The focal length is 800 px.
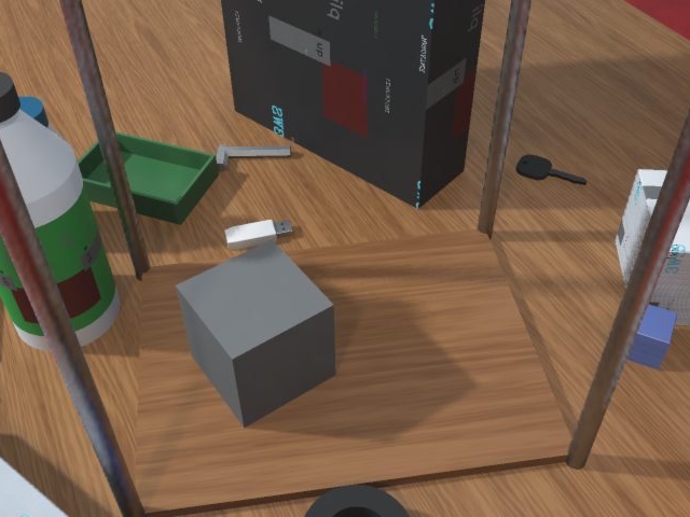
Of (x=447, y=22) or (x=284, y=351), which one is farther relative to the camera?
(x=447, y=22)

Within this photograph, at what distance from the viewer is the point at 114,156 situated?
45.8 cm

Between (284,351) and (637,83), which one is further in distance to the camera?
(637,83)

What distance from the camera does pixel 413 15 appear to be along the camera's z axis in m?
0.481

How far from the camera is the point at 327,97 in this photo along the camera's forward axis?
578 millimetres

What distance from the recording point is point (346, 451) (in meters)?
0.431

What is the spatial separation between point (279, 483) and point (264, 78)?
12.83 inches

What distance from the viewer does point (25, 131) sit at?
0.407m

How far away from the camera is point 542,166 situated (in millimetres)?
608

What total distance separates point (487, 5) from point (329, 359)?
0.483 metres

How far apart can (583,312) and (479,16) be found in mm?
201

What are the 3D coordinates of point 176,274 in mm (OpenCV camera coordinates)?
(-112, 10, 526)

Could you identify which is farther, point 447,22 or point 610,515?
point 447,22

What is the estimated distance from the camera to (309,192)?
59.5 centimetres

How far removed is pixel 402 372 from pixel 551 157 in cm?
24.5

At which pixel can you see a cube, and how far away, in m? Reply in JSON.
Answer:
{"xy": [652, 337], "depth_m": 0.462}

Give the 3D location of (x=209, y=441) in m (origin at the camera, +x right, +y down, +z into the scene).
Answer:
(-0.074, 0.100, 0.436)

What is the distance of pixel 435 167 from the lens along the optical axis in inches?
22.36

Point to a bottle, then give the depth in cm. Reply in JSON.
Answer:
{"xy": [51, 215], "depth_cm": 42.2}
